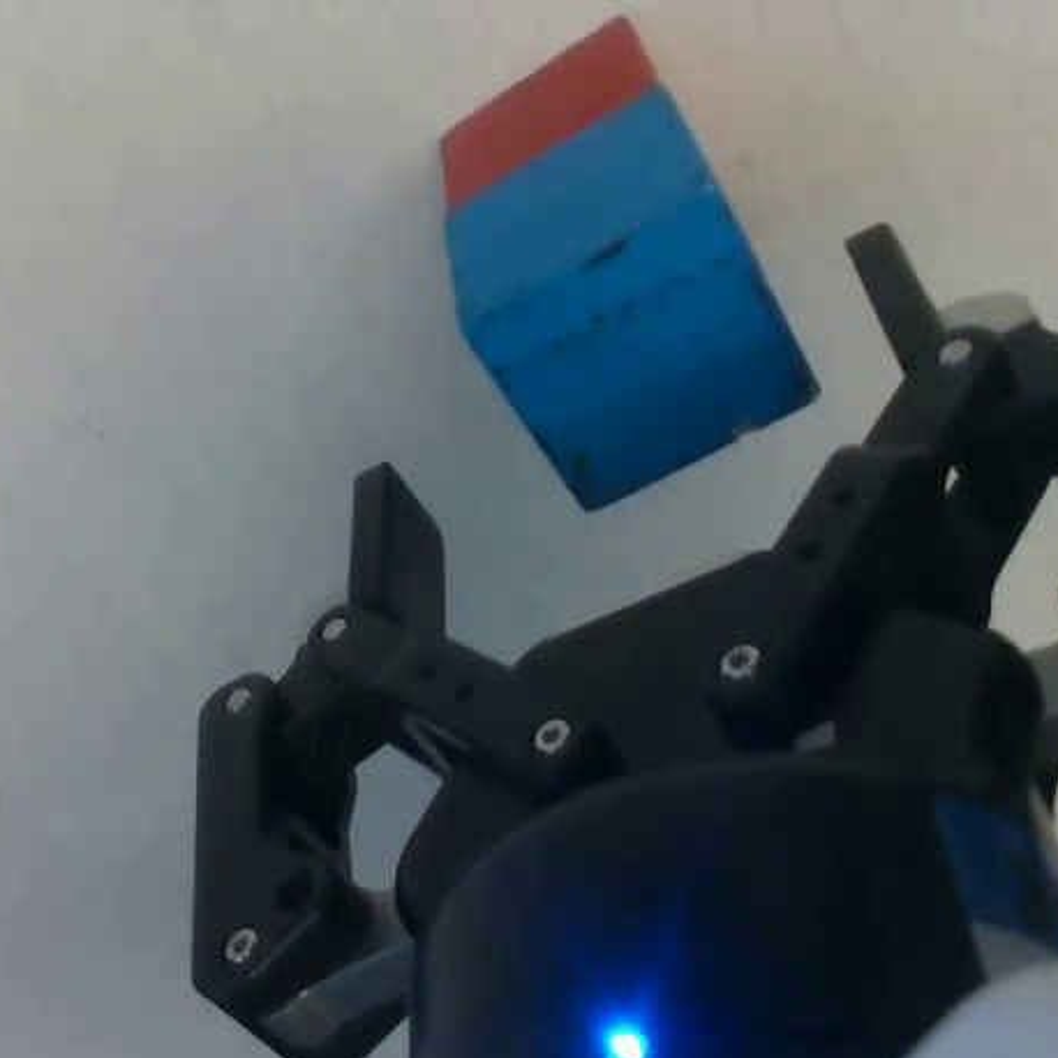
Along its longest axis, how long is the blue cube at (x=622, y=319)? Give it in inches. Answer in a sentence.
Based on the photo, the length of the blue cube at (x=622, y=319) is estimated at 2.8 in.
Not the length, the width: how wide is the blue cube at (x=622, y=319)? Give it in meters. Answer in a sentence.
Width-wise, the blue cube at (x=622, y=319) comes in at 0.049 m.
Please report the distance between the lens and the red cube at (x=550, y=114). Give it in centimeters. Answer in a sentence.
The distance between the lens and the red cube at (x=550, y=114) is 29.2 cm.
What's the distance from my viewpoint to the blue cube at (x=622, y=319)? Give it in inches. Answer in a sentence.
In camera coordinates, the blue cube at (x=622, y=319) has a depth of 9.6 in.
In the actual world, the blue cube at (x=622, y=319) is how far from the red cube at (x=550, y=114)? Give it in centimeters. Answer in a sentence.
The vector from the blue cube at (x=622, y=319) to the red cube at (x=550, y=114) has a length of 7.0 cm.
